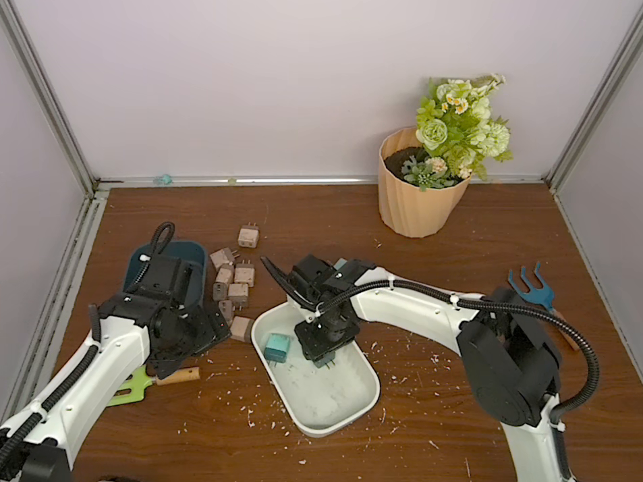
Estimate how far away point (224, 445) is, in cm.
84.2
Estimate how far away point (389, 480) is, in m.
0.800
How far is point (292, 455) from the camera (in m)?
0.827
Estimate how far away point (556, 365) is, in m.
0.556
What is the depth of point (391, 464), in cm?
81.3
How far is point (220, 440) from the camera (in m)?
0.843
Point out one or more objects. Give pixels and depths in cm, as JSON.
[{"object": "green artificial flower plant", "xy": [458, 134], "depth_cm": 93.4}, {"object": "brown plug far single", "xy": [247, 235], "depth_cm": 110.8}, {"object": "peach ribbed flower pot", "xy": [407, 208], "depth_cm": 103.4}]
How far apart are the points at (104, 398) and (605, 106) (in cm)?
111.2
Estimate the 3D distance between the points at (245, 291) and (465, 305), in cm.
54.0
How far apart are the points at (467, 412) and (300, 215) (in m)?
0.551
